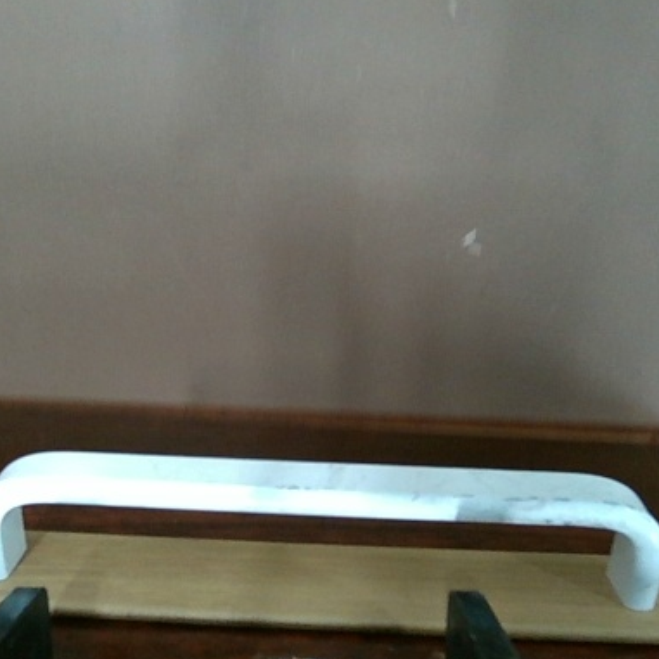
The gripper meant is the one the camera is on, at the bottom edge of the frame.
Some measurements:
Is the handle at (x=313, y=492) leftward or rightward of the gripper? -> right
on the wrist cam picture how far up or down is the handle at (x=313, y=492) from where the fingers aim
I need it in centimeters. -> 3.7 centimetres up
